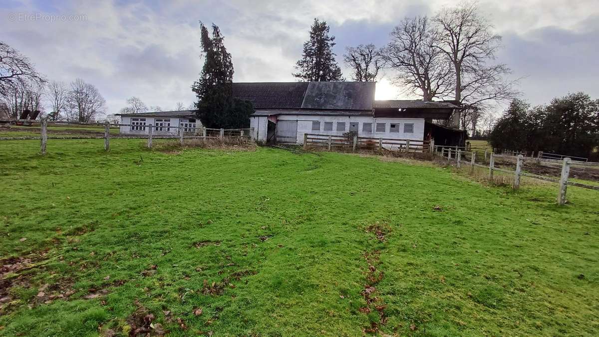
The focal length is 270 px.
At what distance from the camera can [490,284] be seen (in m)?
3.66

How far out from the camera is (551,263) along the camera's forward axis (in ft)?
13.9

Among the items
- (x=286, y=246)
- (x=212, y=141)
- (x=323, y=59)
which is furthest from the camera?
(x=323, y=59)

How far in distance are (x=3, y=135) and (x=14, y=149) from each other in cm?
798

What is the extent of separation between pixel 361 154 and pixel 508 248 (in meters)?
14.1

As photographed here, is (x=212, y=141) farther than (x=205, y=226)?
Yes

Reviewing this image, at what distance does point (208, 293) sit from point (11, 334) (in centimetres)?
181

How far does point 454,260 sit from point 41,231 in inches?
270

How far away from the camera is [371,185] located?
9.17 meters

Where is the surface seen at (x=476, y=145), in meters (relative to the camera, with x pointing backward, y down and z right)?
(-45.12, -3.89, 29.42)

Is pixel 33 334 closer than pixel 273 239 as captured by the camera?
Yes

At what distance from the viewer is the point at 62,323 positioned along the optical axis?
110 inches

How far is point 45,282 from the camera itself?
343cm

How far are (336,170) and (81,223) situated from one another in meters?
8.67

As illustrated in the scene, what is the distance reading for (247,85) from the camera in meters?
34.4

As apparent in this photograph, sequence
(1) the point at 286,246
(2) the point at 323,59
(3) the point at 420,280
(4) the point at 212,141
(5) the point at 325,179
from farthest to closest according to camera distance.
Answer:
1. (2) the point at 323,59
2. (4) the point at 212,141
3. (5) the point at 325,179
4. (1) the point at 286,246
5. (3) the point at 420,280

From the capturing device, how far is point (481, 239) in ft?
16.6

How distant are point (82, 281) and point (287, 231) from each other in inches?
122

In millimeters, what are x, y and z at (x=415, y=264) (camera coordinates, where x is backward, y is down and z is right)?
(-4133, 1463, 1755)

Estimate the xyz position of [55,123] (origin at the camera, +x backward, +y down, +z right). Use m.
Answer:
(-10.16, -1.68, -9.10)

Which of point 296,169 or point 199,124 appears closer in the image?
point 296,169

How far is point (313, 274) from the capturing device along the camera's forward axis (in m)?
3.79

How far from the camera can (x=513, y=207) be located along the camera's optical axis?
7129mm
